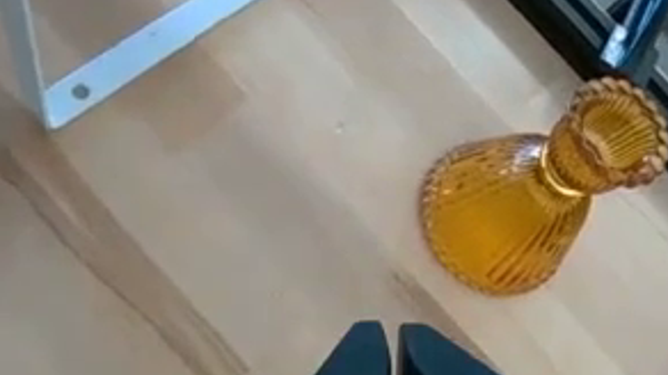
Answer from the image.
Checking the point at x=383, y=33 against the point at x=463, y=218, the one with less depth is the point at x=463, y=218.
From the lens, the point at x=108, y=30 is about 12.2 in away.
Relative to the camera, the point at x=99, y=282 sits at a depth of 10.7 in.
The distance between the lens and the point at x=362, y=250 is 12.0 in.
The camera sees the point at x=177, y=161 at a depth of 11.7 in.
